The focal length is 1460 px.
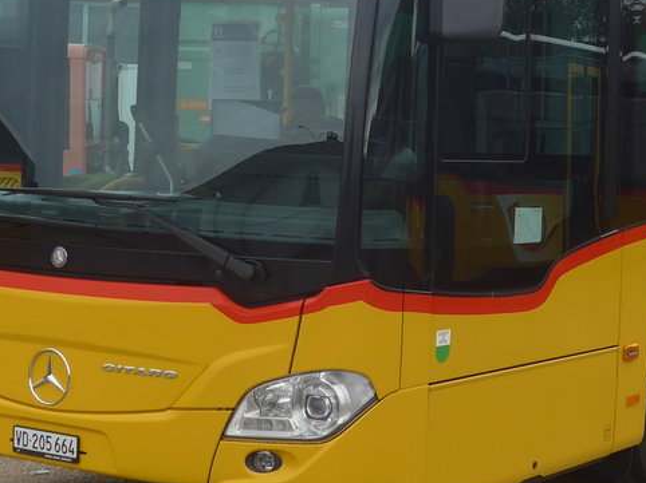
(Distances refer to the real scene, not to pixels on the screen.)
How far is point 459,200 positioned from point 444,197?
9 cm

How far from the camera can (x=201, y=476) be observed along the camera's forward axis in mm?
4827

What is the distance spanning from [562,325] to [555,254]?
0.93ft

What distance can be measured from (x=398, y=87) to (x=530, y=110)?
31.3 inches

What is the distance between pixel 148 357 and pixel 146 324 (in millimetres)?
113

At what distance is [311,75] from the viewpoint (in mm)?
4700

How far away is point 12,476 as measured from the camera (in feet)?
22.4

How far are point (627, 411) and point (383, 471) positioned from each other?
1.70 meters

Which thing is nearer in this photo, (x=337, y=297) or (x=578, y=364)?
(x=337, y=297)

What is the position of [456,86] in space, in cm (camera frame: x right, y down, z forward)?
(45, -53, 492)

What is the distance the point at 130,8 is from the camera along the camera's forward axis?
5086mm

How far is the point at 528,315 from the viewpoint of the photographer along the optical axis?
210 inches

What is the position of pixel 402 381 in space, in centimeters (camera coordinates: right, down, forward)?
(26, 46, 478)

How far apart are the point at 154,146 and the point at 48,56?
24.7 inches

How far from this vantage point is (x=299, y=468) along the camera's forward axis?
4.73 m

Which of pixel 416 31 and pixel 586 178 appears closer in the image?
pixel 416 31

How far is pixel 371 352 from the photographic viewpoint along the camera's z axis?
4691 mm

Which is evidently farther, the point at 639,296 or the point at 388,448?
the point at 639,296

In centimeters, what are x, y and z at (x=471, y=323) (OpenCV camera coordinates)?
(51, 28, 504)

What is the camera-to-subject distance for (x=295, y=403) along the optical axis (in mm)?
4719

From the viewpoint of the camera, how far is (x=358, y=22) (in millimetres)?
4631
